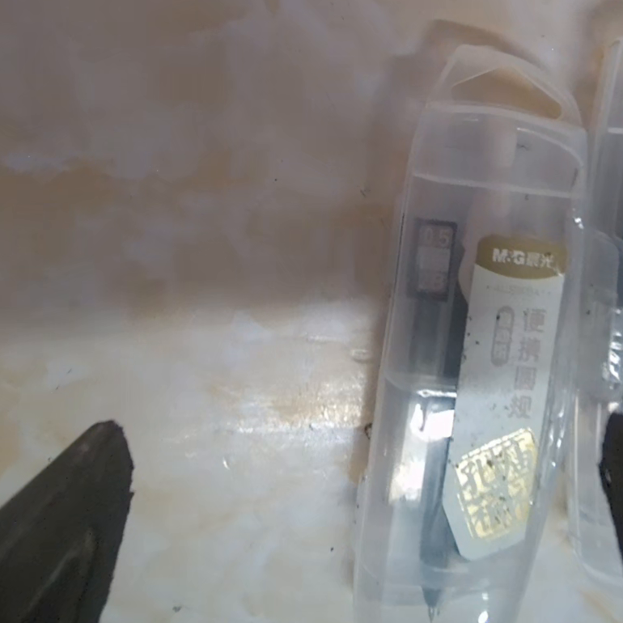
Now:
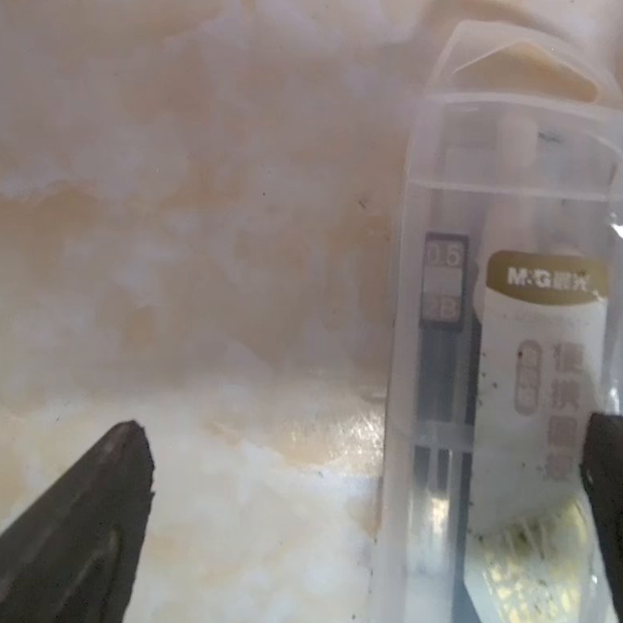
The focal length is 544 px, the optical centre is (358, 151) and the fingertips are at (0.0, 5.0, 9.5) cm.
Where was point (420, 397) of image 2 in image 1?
[409, 355]
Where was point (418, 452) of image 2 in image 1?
[407, 399]
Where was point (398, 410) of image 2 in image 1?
[389, 367]
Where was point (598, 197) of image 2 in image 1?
[561, 194]
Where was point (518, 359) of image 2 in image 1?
[496, 322]
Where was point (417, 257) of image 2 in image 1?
[413, 239]
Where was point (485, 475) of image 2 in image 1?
[464, 415]
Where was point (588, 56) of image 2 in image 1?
[555, 81]
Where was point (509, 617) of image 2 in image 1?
[475, 528]
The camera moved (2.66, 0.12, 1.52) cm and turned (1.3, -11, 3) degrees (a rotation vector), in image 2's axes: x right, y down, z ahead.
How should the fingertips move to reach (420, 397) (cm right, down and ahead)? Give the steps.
Match in image 1: (409, 355)
Lens distortion: small
Without the rotation = (409, 355) rotated by (-1.3, 11, -3) degrees = (530, 372)
Disparity in x = 530 - 420 = 110 px
Pixels from centre = 530 - 358 = 172 px
Depth = (focal length × move right - pixels from centre × move ahead) / disparity = (544 × 2.66 - 172 × 1.52) / 110 = (1447.04 - 261.44) / 110 = 1185.6 / 110 = 10.8 cm
Right of the camera ≈ 1.2 cm
Down from the camera ≈ 4.6 cm
Offset = (right, down, depth) - fingertips = (1.2, 4.6, 10.8) - (0.0, 5.0, 9.5) = (1.2, -0.4, 1.3) cm
Between the fingers? maybe
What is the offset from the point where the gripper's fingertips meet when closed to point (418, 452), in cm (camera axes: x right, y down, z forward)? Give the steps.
Match in image 1: (407, 399)
Lens distortion: small
Without the rotation = (407, 399) rotated by (-1.3, 11, -3) degrees = (531, 418)
Disparity in x = 531 - 418 = 113 px
Pixels from centre = 531 - 358 = 173 px
Depth = (focal length × move right - pixels from centre × move ahead) / disparity = (544 × 2.66 - 173 × 1.52) / 113 = (1447.04 - 262.96) / 113 = 1184.08 / 113 = 10.5 cm
Right of the camera ≈ 1.2 cm
Down from the camera ≈ 5.5 cm
Offset = (right, down, depth) - fingertips = (1.2, 5.5, 10.5) - (0.0, 5.0, 9.5) = (1.2, 0.5, 1.0) cm
Between the fingers? maybe
